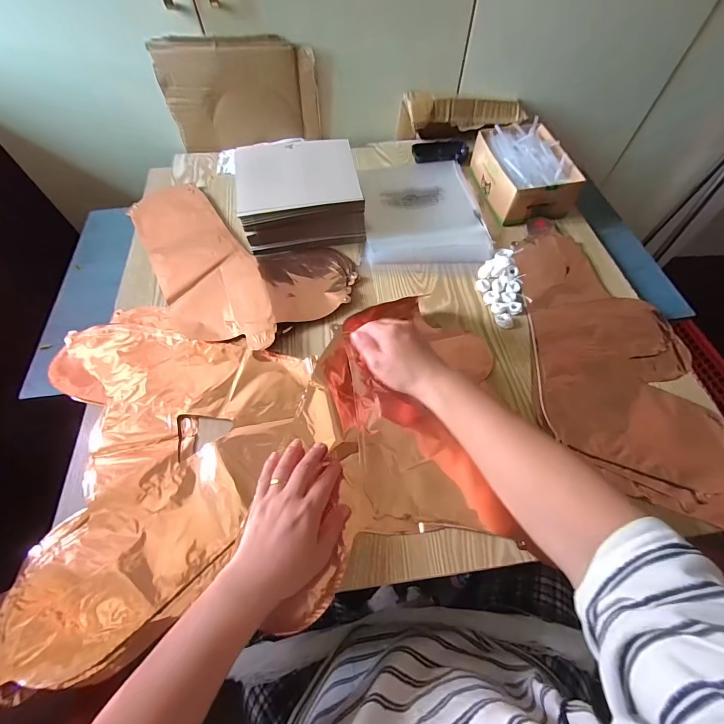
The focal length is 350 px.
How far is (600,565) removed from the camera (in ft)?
0.82

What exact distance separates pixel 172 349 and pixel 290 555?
1.080ft

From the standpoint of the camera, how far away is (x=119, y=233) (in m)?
0.69

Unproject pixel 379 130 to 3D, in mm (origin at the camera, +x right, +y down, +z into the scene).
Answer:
(38, -501, 754)

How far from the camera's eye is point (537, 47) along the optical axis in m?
0.72

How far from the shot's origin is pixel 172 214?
2.057 ft

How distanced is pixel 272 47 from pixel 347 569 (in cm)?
82.1

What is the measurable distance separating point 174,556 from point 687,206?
148.4cm

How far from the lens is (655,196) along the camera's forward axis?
1.06 meters

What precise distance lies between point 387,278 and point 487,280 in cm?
15.9

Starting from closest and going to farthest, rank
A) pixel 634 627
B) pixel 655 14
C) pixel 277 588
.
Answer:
pixel 634 627 < pixel 277 588 < pixel 655 14

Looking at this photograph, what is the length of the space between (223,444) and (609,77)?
1078 mm

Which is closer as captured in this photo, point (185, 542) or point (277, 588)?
point (277, 588)

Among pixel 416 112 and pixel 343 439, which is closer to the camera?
pixel 343 439

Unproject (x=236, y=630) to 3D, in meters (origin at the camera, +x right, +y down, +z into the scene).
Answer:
(-0.103, 0.219, 0.284)

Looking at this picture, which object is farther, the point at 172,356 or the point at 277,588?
the point at 172,356

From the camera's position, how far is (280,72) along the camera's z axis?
645mm

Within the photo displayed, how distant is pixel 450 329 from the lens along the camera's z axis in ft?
1.67

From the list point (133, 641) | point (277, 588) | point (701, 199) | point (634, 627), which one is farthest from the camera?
point (701, 199)

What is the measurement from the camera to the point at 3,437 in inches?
30.42

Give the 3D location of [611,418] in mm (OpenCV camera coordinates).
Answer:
(316, 71, 440)

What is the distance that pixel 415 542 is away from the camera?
0.37 meters

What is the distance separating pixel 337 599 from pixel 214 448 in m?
0.34
